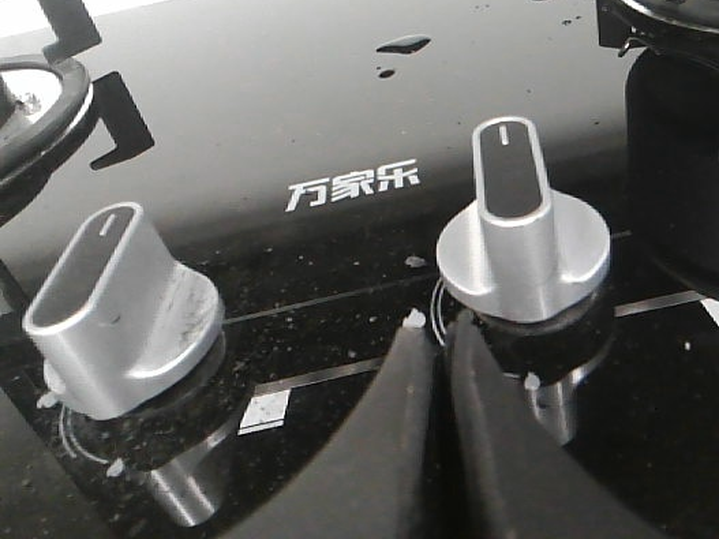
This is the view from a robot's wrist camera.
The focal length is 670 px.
State whether the silver control knob at pixel [520, 239] appears left or right of the gripper. Answer in a sentence.
=> I'd say right.
Do the fingers need to come up or go down in the wrist cam's view to aim at the silver control knob at pixel [520, 239]? Answer in a sentence.
=> That's a move up.
How far past the fingertips, in the pointing direction, is the silver control knob at pixel [520, 239]? Tell me briefly.
=> Still 3.2 centimetres.
